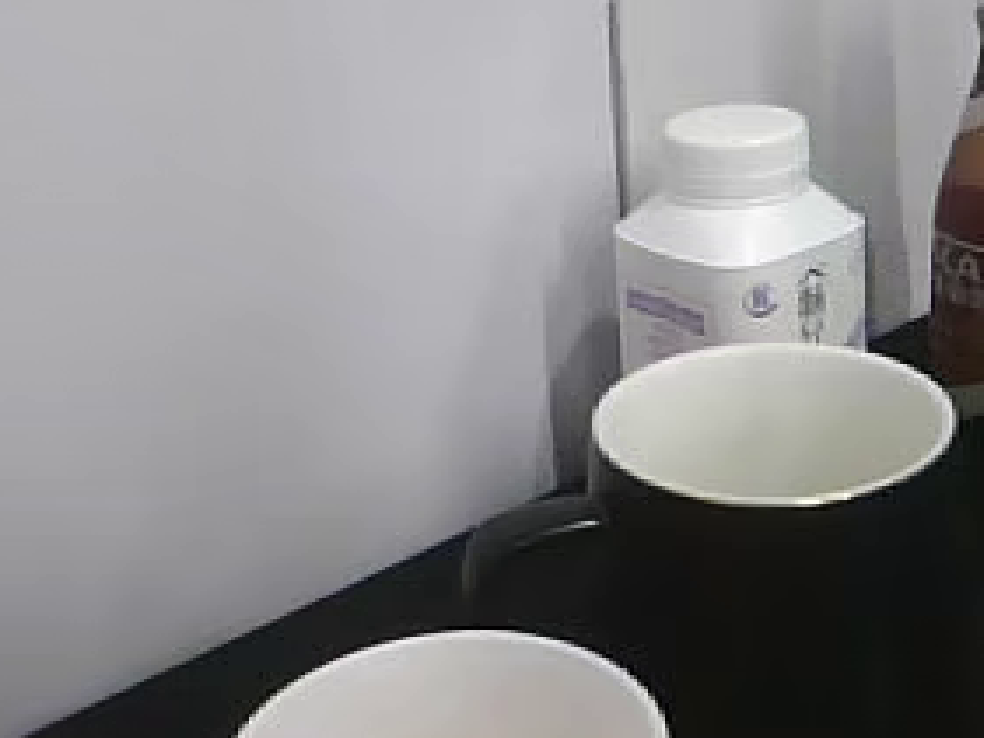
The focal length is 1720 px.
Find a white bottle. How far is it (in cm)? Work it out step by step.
Location: (740, 253)
Edge pixels: (619, 240), (863, 227)
Apparent size = √((863 − 619)² + (240 − 227)²) = 244 px
Actual size ≈ 6.1 cm
Depth = focal length × actual size / apparent size = 1720 × 6.1 / 244 = 43.0 cm
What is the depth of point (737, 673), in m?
0.333
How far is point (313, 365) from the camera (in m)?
0.428
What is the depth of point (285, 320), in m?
0.419
